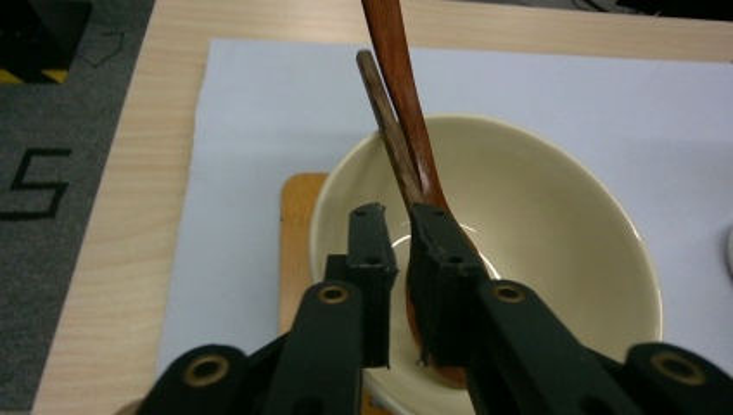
Question: Tell me the distance between point x=550, y=185 and the cream bowl located at x=554, y=225. No need to be exact.
Answer: about 18 millimetres

Question: How far off is the cream bowl located at x=554, y=225 from whoever took this picture? No need to be exact.
Answer: about 165 millimetres

Question: Who is nearer to the camera, point x=460, y=120 or point x=552, y=82?
Answer: point x=460, y=120

Question: Which one's further back, point x=657, y=85 or point x=286, y=104?
Answer: point x=657, y=85

Question: For this image, determine the depth of point x=156, y=21. No need to be exact.
Answer: about 289 millimetres

Question: Estimate how far from the lens point x=550, y=185 is. No need to be exact.
Answer: about 160 millimetres

Question: What's the distance from my viewpoint to point x=223, y=339? No need to be exact.
Answer: about 167 millimetres

